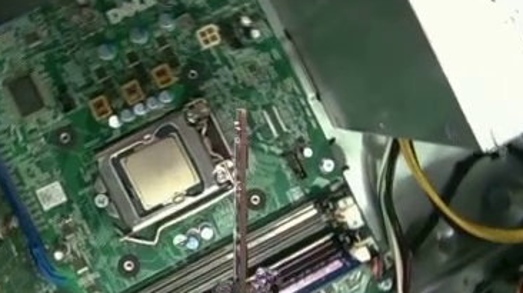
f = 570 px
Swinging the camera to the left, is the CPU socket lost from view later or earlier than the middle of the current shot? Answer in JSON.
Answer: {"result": "later"}
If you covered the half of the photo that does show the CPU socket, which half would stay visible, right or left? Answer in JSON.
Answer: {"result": "right"}
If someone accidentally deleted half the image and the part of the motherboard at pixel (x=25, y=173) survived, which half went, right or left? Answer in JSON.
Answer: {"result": "right"}
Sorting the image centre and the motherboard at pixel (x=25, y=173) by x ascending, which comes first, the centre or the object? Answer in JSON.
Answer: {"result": "the object"}
